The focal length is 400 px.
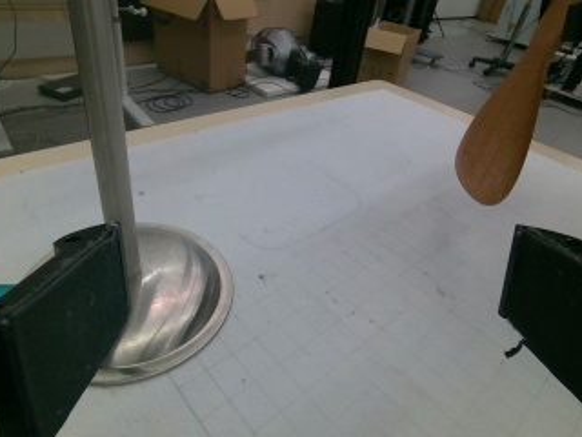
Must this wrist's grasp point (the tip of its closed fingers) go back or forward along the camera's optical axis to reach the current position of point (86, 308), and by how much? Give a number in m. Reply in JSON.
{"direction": "back", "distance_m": 0.046}

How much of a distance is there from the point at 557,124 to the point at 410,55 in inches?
42.99

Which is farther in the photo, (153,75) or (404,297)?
(153,75)

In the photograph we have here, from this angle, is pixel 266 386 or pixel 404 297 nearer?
pixel 266 386

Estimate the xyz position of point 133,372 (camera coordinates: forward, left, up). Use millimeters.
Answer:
(231, 94, -92)

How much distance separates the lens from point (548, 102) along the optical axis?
10.194 feet

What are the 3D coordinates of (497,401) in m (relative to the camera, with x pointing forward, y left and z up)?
(0.255, -0.131, -0.116)

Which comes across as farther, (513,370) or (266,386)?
(513,370)

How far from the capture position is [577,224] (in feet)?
1.469

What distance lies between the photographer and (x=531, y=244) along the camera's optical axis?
8.4 centimetres

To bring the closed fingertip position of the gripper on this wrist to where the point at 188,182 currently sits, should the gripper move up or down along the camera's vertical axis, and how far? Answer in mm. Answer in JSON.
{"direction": "up", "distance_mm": 44}

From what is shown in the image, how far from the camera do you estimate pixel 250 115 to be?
0.566 m

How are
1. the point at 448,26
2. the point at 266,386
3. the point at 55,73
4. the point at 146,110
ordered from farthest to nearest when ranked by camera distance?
the point at 448,26 → the point at 55,73 → the point at 146,110 → the point at 266,386

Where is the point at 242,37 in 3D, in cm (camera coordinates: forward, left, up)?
(224.0, 27.8, 103.4)

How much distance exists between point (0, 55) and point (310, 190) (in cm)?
179.4

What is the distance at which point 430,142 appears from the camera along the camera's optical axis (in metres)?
0.571

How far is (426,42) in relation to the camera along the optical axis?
13.367ft

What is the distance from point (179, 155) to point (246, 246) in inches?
6.73

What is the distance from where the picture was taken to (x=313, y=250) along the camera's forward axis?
0.347 meters

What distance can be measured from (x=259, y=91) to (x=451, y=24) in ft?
11.518

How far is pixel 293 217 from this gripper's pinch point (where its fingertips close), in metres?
0.267

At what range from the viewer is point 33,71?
82.92 inches

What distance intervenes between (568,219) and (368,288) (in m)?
0.290

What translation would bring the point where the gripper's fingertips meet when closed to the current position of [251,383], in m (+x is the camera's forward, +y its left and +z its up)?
(0.126, 0.029, -0.093)

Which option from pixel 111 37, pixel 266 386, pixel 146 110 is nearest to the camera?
pixel 111 37

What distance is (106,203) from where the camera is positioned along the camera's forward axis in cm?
23.0

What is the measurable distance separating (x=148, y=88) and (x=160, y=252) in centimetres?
217.5
